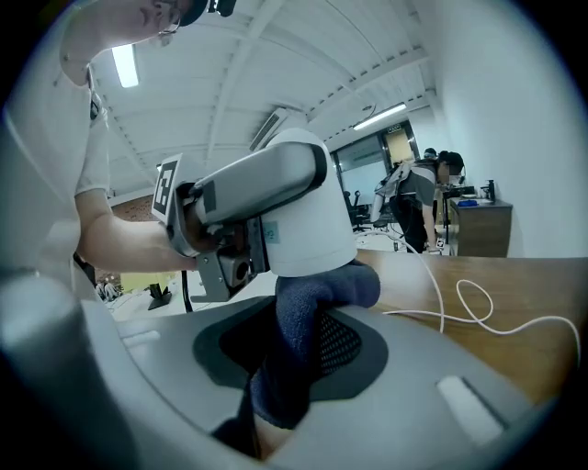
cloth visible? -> yes
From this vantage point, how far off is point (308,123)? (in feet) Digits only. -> 8.3
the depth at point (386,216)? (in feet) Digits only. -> 11.7
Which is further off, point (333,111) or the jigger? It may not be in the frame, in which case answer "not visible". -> not visible
